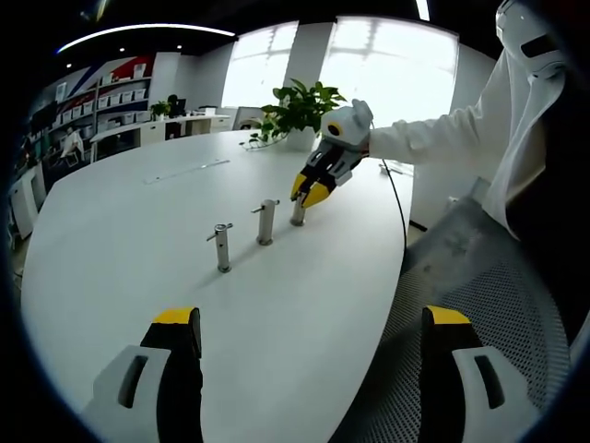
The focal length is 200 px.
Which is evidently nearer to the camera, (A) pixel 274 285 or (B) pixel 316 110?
(A) pixel 274 285

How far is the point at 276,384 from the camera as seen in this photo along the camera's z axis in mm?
128

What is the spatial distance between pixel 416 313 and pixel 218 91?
485.9cm

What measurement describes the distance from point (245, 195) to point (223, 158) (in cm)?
30.3

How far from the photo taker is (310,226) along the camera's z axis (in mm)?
352

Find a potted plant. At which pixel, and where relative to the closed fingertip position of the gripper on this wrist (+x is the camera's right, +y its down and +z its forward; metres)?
(295,102), offset (-0.059, -0.614, 0.648)

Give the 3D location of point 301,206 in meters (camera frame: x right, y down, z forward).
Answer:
(-0.009, -0.031, 0.318)

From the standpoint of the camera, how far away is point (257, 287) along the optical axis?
21.9 centimetres

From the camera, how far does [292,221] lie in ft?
1.134

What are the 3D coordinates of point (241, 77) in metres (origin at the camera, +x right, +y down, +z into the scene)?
(-1.320, -2.927, 2.876)

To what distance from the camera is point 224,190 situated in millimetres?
405

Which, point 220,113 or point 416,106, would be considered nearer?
point 416,106

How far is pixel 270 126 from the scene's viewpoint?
0.767 meters

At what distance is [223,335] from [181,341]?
0.114 meters

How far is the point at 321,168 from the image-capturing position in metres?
0.330

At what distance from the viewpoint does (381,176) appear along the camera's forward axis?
2.657 ft

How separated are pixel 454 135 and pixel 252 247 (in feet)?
1.304

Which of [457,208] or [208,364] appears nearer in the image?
[208,364]
